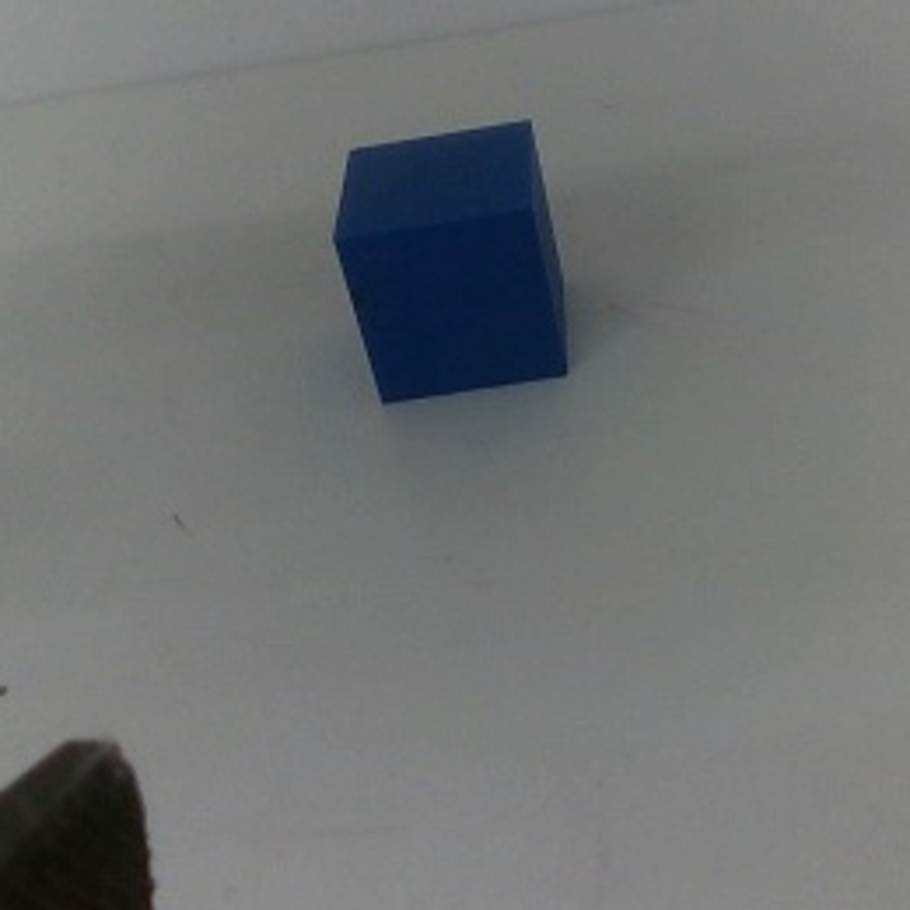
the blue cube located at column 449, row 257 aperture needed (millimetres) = 53
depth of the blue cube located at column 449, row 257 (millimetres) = 397
